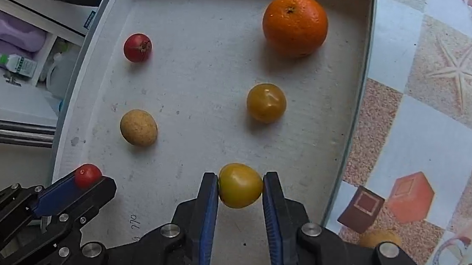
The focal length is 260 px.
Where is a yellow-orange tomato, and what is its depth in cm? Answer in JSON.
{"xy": [266, 102], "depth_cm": 13.9}
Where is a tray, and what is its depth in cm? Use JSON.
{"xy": [97, 98], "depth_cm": 21.2}
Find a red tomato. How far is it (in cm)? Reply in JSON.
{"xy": [137, 47], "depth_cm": 17.9}
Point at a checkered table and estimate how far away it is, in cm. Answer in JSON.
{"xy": [435, 90], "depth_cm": 12.7}
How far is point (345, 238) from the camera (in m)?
0.134
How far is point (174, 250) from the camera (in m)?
0.070
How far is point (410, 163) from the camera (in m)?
0.127
